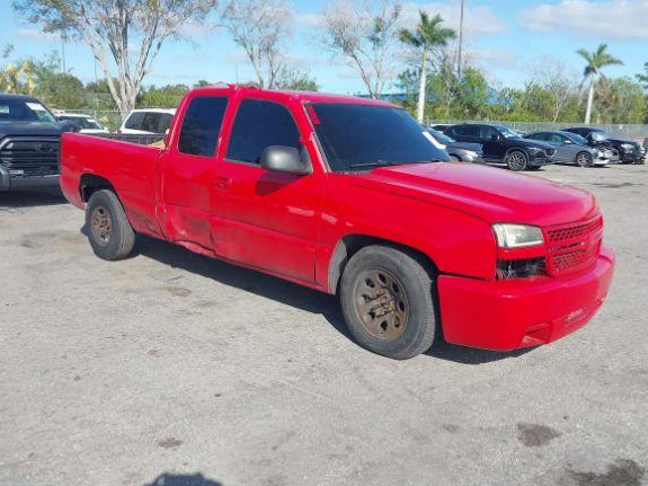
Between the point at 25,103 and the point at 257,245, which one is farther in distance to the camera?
the point at 25,103

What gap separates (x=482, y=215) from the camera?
12.0 ft

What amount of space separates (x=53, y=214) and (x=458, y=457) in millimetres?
8163

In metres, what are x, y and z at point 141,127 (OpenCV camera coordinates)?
(-4.23, -2.67, 14.28)

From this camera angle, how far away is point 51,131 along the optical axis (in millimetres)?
9815

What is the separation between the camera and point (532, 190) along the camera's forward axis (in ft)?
13.8

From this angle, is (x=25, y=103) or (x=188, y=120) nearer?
(x=188, y=120)

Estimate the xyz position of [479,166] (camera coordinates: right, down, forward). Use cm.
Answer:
(128, -63, 507)

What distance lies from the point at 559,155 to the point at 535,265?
22088 millimetres

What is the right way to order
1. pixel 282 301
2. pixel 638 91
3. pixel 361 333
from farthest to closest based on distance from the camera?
pixel 638 91
pixel 282 301
pixel 361 333

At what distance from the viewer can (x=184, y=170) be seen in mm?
5421

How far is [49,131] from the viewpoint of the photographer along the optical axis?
979 cm

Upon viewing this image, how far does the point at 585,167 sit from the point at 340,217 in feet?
71.3

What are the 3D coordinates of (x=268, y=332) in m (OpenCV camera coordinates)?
(-0.42, 0.68, 4.72)

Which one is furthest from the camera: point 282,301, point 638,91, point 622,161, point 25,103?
point 638,91

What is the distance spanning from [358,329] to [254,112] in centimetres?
200

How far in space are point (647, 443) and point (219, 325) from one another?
3021mm

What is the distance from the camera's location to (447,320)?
384 cm

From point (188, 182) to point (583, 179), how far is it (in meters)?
15.4

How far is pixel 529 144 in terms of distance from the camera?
20.5 m

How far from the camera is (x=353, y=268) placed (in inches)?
169

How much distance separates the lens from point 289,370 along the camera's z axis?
4.05m

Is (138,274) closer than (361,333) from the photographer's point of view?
No
